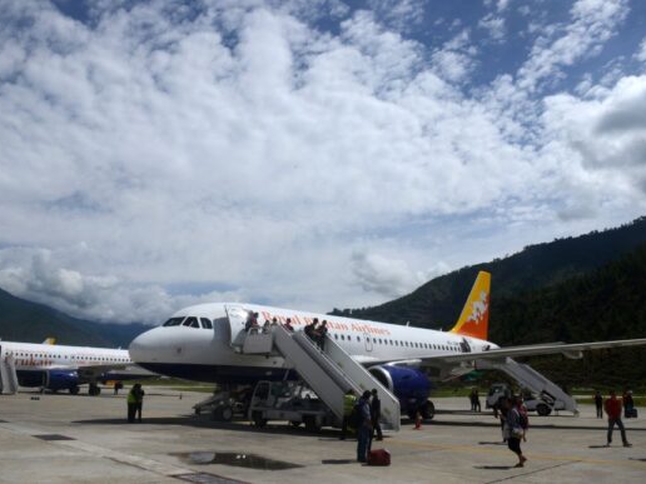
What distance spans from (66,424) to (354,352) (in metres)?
11.5

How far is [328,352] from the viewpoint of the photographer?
21262mm

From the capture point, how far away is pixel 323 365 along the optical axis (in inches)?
753

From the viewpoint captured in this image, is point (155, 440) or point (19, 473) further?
point (155, 440)

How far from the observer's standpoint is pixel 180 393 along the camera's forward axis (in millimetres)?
57481

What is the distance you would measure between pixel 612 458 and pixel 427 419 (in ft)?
41.3

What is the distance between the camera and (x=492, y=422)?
86.1 ft

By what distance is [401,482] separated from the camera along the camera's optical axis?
1007 centimetres

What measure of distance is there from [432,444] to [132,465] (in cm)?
838

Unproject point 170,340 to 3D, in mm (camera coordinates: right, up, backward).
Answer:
(-5031, -3284, -20264)

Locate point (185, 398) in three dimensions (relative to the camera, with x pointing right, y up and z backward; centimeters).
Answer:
(-1062, -1215, -4743)

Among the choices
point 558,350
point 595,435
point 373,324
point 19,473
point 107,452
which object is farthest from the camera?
point 373,324

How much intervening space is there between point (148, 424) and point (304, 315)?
293 inches

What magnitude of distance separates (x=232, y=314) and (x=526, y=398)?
2040 centimetres

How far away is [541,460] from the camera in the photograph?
42.7 feet

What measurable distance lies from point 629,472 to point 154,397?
4136cm

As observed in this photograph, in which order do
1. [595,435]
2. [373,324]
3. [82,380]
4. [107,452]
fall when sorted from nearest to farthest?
[107,452], [595,435], [373,324], [82,380]

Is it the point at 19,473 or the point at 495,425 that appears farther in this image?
the point at 495,425

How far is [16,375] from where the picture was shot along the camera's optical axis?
45792 millimetres

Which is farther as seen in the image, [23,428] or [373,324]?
[373,324]

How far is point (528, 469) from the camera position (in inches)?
460

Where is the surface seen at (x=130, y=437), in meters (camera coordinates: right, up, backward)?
(-4.88, -4.97, -15.57)

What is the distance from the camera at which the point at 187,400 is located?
4265 cm
